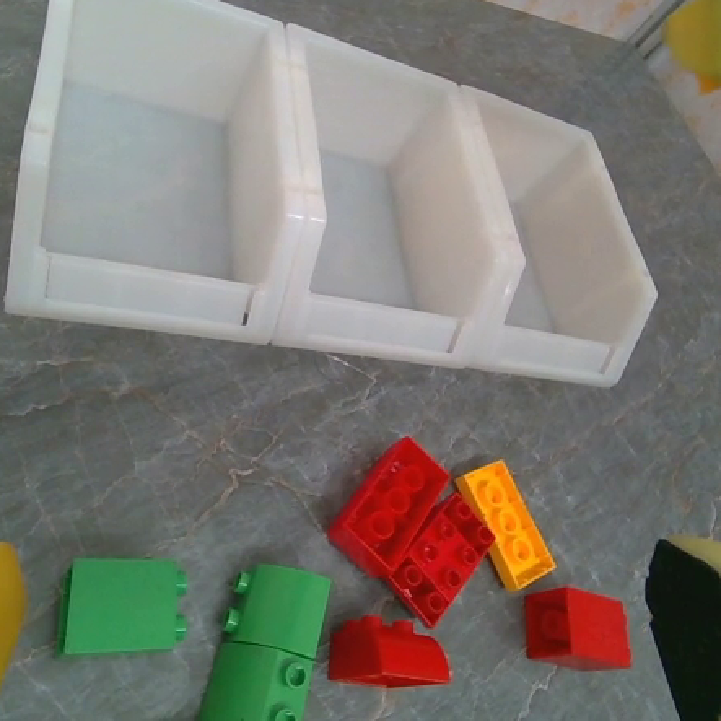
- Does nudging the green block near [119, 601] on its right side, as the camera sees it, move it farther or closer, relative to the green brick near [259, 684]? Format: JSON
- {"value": "farther"}
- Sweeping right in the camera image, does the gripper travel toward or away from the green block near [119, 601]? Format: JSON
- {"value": "away from"}
